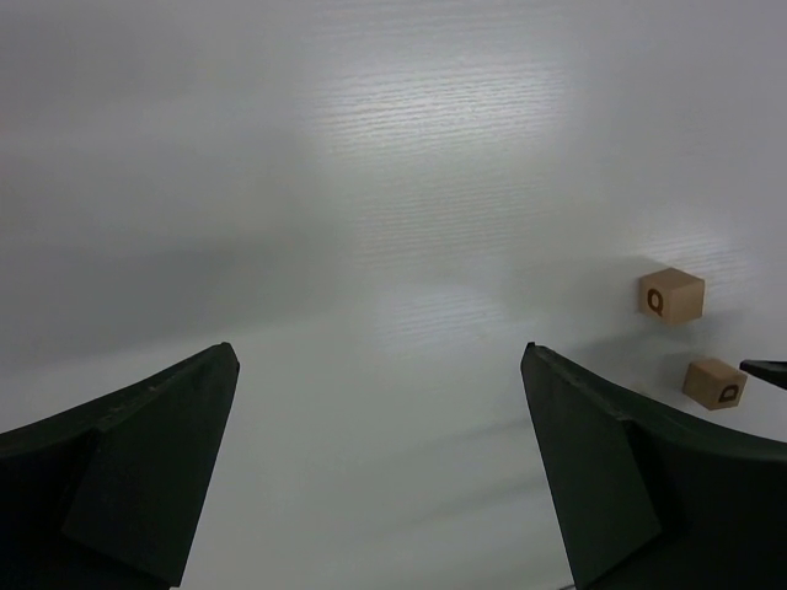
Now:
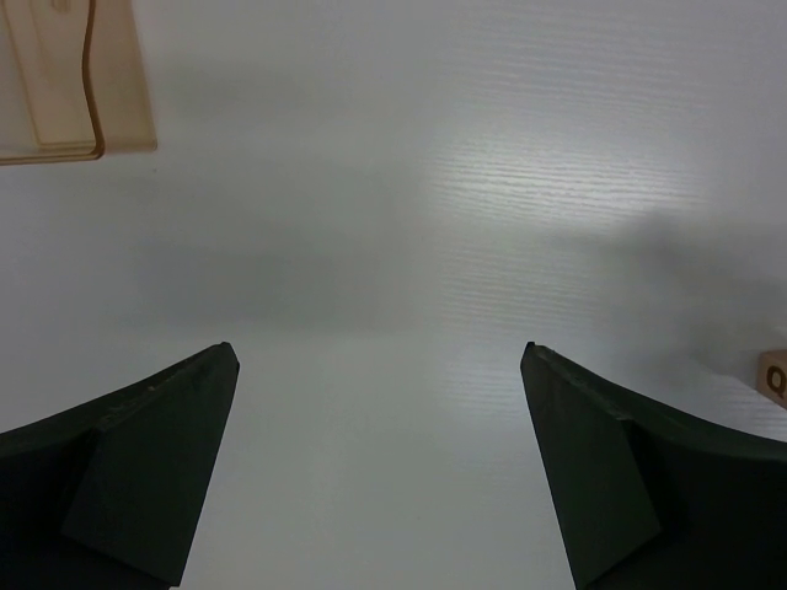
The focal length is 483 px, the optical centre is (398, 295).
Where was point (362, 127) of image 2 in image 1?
[223, 163]
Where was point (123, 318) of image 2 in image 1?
[18, 422]
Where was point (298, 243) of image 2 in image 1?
[190, 296]
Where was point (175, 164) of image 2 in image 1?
[20, 249]
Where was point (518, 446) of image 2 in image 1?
[456, 416]
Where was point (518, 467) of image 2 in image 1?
[460, 433]
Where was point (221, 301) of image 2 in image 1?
[126, 374]
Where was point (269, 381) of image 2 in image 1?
hidden
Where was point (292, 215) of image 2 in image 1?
[175, 270]
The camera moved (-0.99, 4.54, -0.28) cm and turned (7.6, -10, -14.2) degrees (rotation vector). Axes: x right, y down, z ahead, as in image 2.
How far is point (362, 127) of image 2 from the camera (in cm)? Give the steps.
Same point in image 1: (223, 163)
Lens distortion: small
Without the rotation = (223, 163) rotated by (-7.6, 10, 14.2) degrees = (344, 207)
Shift in y = 207 − 127 = 80 px
Pixels from centre = 207 − 295 = -88 px
Depth = (focal length × move down − pixels from centre × move ahead) / shift = (483 × 4.54 − (-88) × (-0.28)) / 80 = (2192.82 − 24.64) / 80 = 2168.18 / 80 = 27.1 cm
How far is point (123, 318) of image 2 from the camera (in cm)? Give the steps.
Same point in image 1: (18, 422)
Lens distortion: small
Without the rotation = (18, 422) rotated by (-7.6, 10, 14.2) degrees = (106, 393)
Shift in y = 393 − 318 = 75 px
Pixels from centre = 393 − 295 = 98 px
Depth = (focal length × move down − pixels from centre × move ahead) / shift = (483 × 4.54 − 98 × (-0.28)) / 75 = (2192.82 − (-27.44)) / 75 = 2220.26 / 75 = 29.6 cm
